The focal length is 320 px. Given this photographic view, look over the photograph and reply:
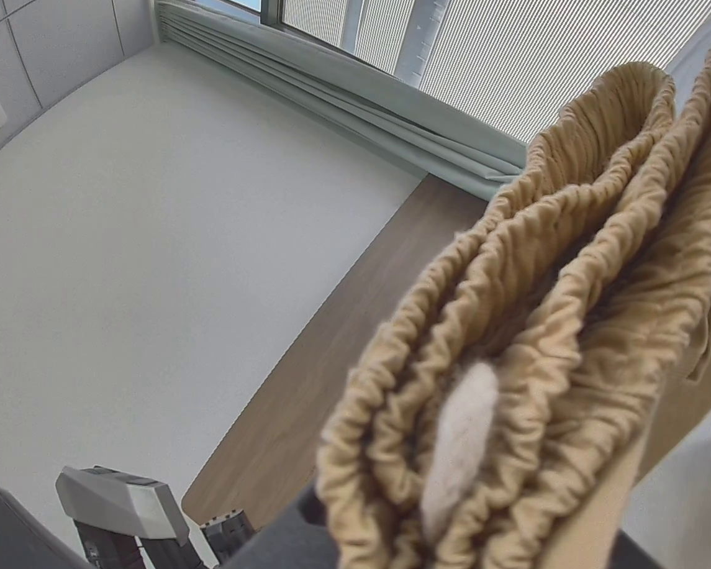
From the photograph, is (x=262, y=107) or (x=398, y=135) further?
(x=262, y=107)

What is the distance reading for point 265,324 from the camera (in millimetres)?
1039

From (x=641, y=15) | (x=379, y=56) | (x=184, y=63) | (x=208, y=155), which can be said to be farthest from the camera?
(x=184, y=63)

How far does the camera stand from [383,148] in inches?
51.09

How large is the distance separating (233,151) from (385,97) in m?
0.710

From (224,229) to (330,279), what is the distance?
17.49 inches

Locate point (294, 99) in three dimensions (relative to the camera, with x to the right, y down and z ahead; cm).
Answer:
(-32.8, -85.8, 140.6)

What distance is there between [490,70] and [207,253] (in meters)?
1.204

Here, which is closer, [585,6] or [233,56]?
[585,6]

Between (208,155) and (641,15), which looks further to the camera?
(208,155)

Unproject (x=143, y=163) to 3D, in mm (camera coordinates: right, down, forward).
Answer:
(-973, -492, 1299)

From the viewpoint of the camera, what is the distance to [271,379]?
95.0 cm

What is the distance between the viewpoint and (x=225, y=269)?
3.670 ft

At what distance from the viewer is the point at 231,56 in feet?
4.712

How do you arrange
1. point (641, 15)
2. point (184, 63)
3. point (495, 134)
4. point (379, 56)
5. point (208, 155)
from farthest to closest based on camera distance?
1. point (184, 63)
2. point (208, 155)
3. point (379, 56)
4. point (495, 134)
5. point (641, 15)

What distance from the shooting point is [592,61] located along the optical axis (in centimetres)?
67.2

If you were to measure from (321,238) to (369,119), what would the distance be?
1.739ft

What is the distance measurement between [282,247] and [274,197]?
23.8 centimetres

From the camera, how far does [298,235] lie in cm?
120.2

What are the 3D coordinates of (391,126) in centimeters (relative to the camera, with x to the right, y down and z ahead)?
(12.5, -62.9, 119.3)

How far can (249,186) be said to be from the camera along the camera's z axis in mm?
1285

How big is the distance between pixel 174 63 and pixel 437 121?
1716 mm

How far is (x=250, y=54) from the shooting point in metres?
1.353
